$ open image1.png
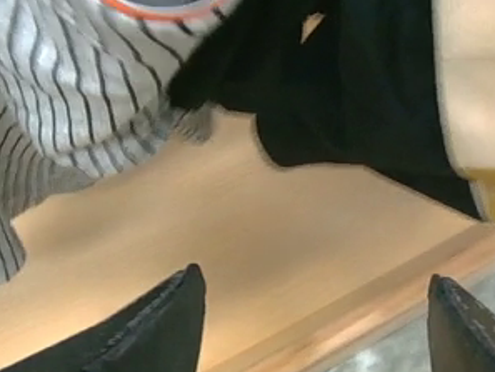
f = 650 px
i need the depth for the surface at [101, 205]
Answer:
47.3 cm from the camera.
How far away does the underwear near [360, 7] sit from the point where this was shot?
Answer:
Looks like 16.6 cm.
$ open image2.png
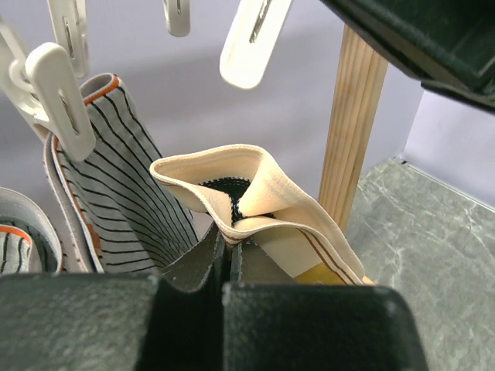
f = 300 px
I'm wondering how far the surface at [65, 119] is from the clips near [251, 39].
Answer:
7.3 cm
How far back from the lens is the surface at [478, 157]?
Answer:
Approximately 67.7 cm.
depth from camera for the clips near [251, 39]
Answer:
I'd say 9.5 cm.
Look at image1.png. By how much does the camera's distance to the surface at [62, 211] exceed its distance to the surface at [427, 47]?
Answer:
By about 31.0 cm.
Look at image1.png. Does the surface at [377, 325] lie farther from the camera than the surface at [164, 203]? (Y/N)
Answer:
N
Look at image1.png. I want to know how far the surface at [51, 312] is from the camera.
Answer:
Looks like 44.0 cm.
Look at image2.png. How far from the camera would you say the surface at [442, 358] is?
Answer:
Estimated at 42.3 cm.
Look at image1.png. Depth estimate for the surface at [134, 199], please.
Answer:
The surface at [134, 199] sits about 47.5 cm away.
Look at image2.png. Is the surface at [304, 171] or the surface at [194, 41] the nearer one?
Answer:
The closer one is the surface at [194, 41].
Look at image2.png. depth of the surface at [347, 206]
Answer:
The surface at [347, 206] sits about 40.1 cm away.
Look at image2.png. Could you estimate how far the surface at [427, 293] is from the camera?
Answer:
Roughly 49.8 cm from the viewpoint.
